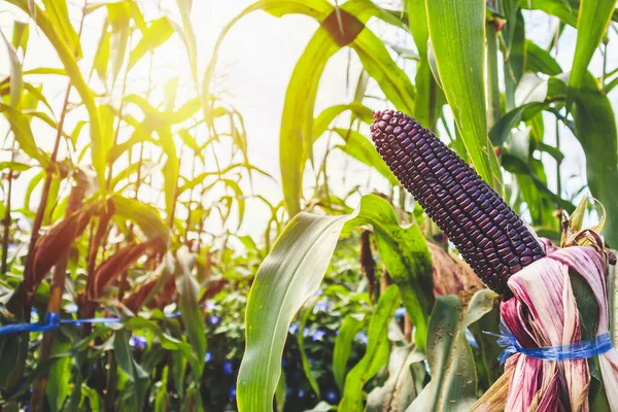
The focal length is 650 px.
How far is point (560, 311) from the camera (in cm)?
50.2
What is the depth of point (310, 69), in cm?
87.5
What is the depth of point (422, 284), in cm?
83.5
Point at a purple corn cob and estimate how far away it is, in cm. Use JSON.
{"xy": [455, 199], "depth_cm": 55.6}
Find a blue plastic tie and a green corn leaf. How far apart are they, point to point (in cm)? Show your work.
Blue plastic tie: at (553, 350), depth ≈ 50.1 cm
Green corn leaf: at (306, 278), depth ≈ 60.2 cm
Gap across the image ≈ 19.5 cm
Depth gap = 60.2 − 50.1 = 10.1 cm
Straight-line distance = √(gap across the image² + depth gap²) = √(19.5² + 10.1²) = 22.0 cm
